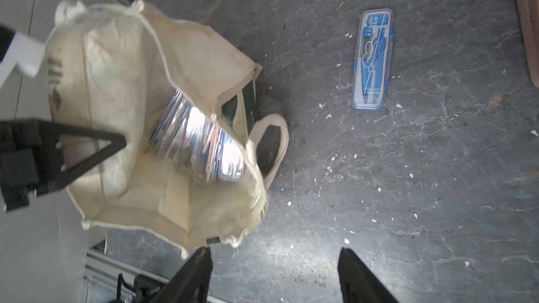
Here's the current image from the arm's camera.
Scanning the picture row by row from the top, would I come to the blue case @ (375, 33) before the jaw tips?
yes
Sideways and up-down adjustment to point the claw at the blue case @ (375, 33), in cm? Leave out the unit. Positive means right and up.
(16.0, 8.9)
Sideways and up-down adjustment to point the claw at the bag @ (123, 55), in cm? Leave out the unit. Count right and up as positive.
(-18.7, 6.7)
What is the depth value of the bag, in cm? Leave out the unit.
23.9
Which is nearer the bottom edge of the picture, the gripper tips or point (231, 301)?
point (231, 301)
